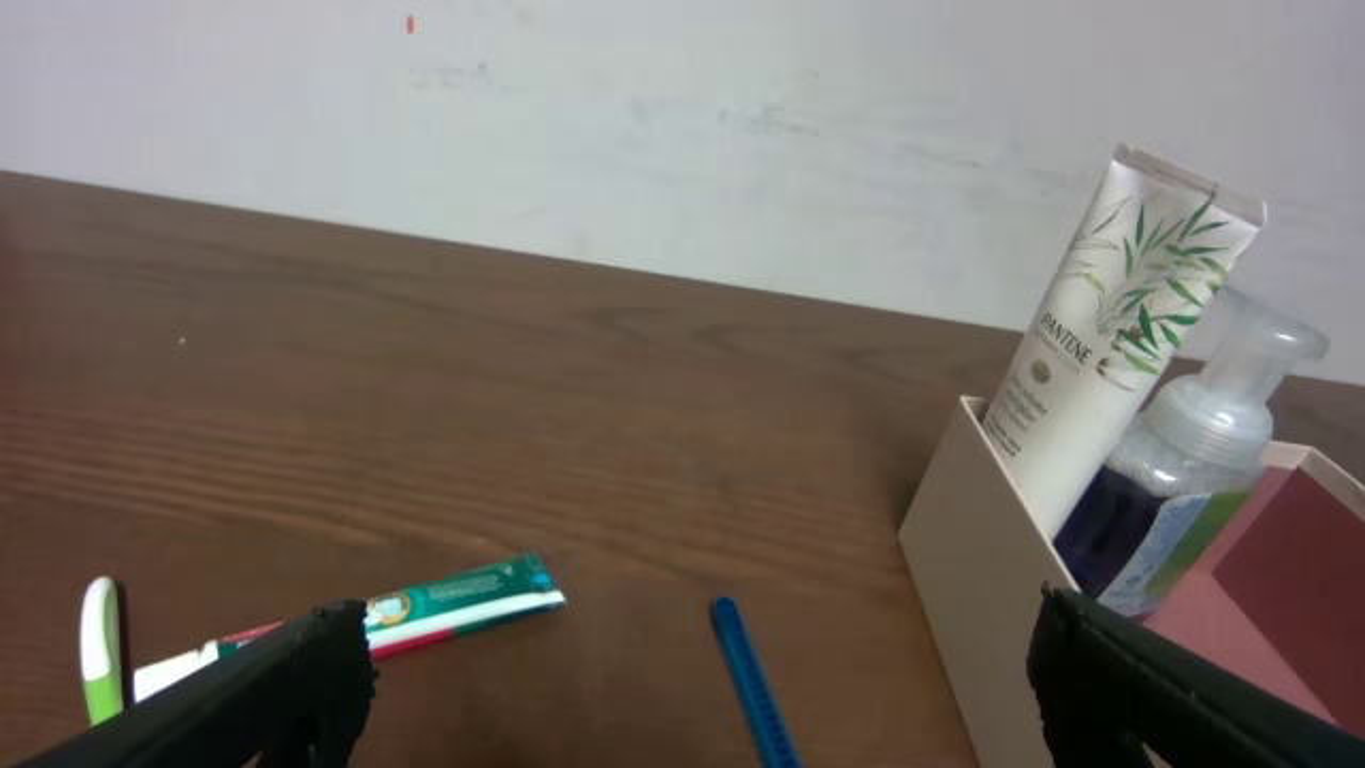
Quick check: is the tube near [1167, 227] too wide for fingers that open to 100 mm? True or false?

false

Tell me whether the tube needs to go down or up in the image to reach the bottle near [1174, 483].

down

